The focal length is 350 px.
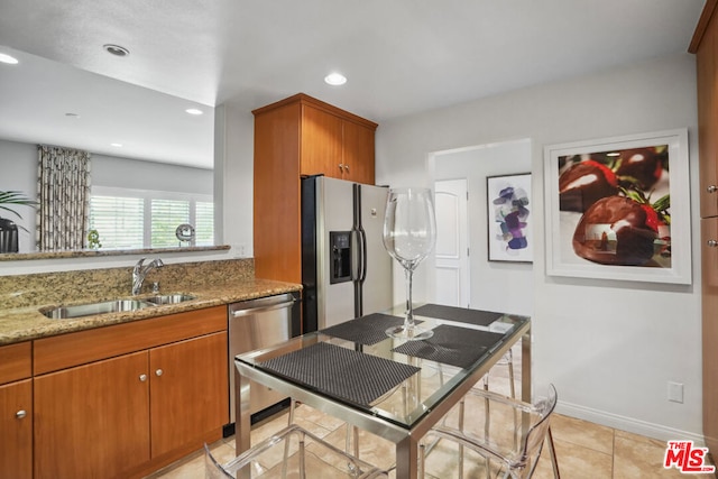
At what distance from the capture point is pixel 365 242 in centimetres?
292

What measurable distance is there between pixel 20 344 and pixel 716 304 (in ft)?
10.6

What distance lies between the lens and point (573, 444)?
6.99 ft

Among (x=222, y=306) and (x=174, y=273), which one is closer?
(x=222, y=306)

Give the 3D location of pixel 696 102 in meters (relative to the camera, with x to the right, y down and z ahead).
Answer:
(1.95, -0.79, 2.04)

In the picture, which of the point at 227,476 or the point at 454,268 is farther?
the point at 454,268

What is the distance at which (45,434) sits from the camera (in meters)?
1.53

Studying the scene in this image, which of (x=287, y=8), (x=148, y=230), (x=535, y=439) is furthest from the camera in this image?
(x=148, y=230)

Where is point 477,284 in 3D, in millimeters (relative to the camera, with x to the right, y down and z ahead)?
(1445, 548, 4316)

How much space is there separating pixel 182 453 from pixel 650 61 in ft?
12.0

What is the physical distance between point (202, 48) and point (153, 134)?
2609 millimetres

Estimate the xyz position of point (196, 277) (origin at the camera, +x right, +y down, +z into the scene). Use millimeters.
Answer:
(-1244, 293, 2713)

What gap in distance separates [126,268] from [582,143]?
3175mm

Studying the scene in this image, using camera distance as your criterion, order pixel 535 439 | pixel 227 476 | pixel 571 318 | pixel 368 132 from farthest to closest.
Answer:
1. pixel 368 132
2. pixel 571 318
3. pixel 535 439
4. pixel 227 476

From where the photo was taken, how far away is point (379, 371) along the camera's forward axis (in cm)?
102

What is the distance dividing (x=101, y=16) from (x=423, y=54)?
1.67m

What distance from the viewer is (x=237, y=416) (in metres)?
1.12

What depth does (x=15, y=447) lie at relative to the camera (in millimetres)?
1451

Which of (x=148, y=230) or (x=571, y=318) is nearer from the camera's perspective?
(x=571, y=318)

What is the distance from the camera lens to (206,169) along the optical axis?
651 cm

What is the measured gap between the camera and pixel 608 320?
7.64 ft

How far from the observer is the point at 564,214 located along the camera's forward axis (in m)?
2.45

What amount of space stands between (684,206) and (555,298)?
0.91 meters
